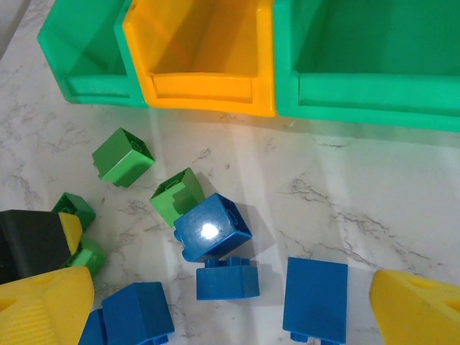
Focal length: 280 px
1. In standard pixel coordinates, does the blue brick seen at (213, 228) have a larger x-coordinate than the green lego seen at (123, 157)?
Yes.
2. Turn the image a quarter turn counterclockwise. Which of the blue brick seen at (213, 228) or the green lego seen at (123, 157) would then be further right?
The blue brick.
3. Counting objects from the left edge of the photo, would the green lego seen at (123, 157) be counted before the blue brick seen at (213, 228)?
Yes.
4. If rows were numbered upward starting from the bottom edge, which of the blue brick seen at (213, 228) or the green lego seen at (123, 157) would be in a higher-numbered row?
The green lego.
